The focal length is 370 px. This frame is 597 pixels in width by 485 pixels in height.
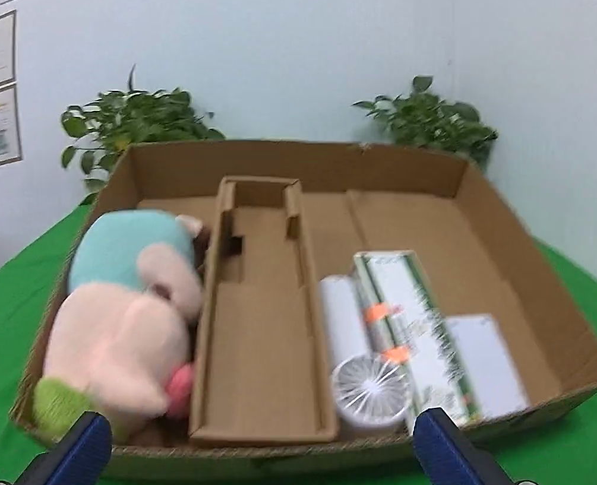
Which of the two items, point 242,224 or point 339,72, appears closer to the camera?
point 242,224

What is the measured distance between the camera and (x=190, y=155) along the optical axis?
1.524ft

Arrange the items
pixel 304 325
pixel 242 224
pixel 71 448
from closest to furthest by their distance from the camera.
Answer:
pixel 71 448, pixel 304 325, pixel 242 224

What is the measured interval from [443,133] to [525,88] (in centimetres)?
35.6

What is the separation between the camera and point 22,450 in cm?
20.3

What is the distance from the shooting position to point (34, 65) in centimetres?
112.8

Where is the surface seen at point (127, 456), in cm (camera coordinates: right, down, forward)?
(-9.8, 12.0, 16.8)

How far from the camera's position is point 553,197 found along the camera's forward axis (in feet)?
2.962

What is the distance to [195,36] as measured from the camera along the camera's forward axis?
1229 millimetres

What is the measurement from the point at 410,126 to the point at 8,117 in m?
1.643

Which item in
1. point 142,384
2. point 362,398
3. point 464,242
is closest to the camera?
point 142,384

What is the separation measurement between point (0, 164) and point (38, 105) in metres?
0.342

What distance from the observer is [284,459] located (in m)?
0.190

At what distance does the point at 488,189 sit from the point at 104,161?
1017 mm

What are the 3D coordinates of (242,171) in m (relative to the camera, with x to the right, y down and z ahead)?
(-0.074, -0.097, 0.489)

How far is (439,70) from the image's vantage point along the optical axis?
1399mm

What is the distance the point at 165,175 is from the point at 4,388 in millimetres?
335

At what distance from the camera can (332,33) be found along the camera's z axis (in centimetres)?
129.9

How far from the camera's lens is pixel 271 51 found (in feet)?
4.255

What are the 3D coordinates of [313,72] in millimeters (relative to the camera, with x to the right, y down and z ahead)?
(71, -678, 1351)

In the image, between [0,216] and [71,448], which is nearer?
[71,448]

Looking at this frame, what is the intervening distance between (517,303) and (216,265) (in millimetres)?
356
